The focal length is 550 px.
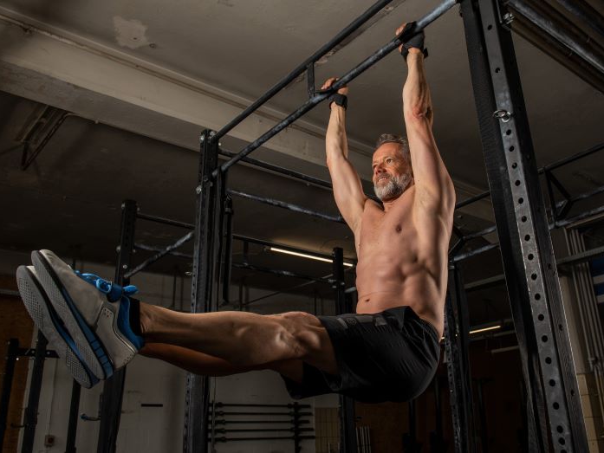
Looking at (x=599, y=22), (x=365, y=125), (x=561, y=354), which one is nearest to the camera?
(x=561, y=354)

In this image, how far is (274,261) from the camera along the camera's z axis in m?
8.94

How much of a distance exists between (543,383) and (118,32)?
3.62 meters

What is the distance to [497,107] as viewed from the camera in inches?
68.3

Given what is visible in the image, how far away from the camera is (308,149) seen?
5086 millimetres

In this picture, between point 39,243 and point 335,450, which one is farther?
point 335,450

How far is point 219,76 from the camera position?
442cm

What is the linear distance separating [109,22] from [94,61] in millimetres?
333

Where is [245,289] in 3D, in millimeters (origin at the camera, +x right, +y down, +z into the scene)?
(-1024, 1151, 9988)

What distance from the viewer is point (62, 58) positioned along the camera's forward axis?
3.86 metres

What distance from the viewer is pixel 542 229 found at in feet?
5.21

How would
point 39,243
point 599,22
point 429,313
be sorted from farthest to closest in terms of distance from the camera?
1. point 39,243
2. point 599,22
3. point 429,313

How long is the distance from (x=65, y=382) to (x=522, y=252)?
25.9 ft

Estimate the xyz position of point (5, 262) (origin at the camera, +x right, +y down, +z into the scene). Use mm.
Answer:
(-4354, 535, 8100)

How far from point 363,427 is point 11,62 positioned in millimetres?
9757

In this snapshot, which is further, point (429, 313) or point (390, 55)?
point (390, 55)

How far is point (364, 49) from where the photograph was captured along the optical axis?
13.8ft

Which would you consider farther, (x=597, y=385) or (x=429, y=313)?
(x=597, y=385)

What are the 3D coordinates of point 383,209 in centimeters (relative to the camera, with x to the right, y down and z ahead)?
(43, -9, 288)

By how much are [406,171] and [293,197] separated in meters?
3.85

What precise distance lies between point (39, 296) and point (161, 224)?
5946mm

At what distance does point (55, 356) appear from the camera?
6790 mm

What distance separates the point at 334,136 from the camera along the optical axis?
10.2 feet
